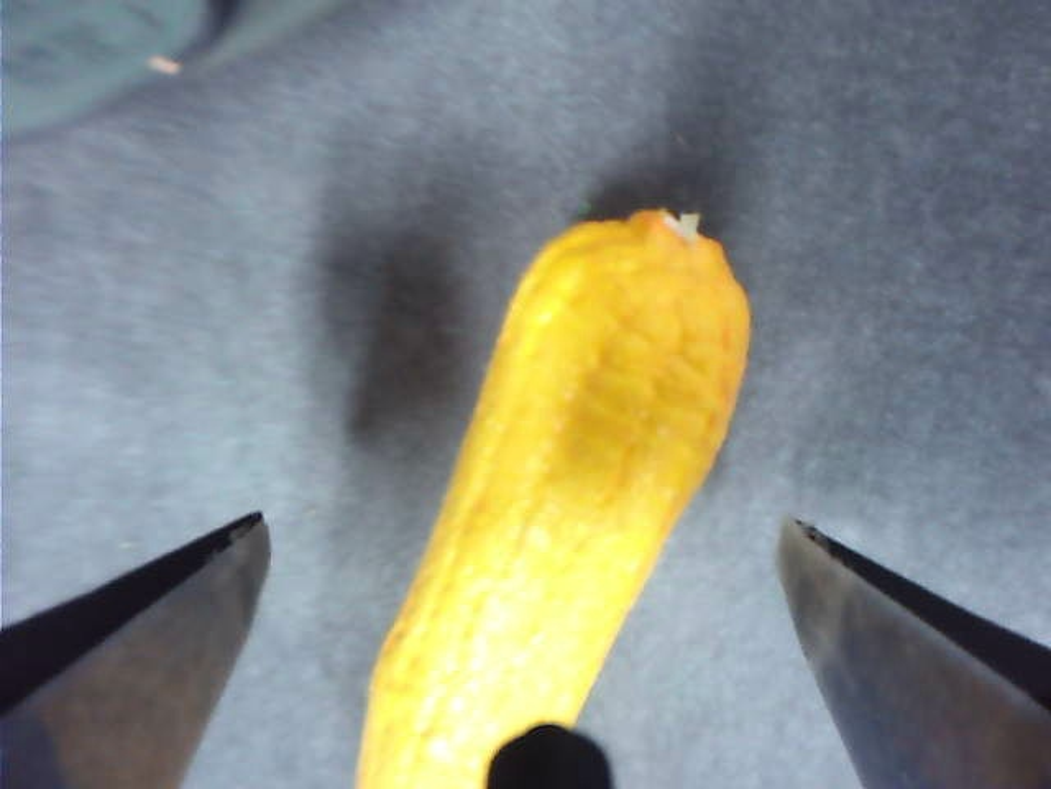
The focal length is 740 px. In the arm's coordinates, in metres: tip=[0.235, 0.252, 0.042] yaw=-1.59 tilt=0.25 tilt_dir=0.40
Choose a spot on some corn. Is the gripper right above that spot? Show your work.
Corn: at (559, 543)
Spot straight below the gripper: (544, 570)
Offset right in the image: about 0.003 m
Offset up in the image: about 0.007 m
Image right, in the arm's axes = (cos(yaw), sin(yaw)) = (cos(-1.59), sin(-1.59)) = (-0.019, -1.000)
Image up, in the arm's axes = (-sin(yaw), cos(yaw)) = (1.000, -0.019)
Move = offset right * image right + offset up * image up = 0.003 * (-0.019, -1.000) + 0.007 * (1.000, -0.019) = (0.007, -0.003) m
Target = tip + move = (0.235, 0.252) + (0.007, -0.003) = (0.242, 0.249) m
Distance to move = sqrt(0.007^2 + (-0.003)^2) = 0.008 m
Lined up (within 0.02 m)? 0.008 < 0.02, so yes
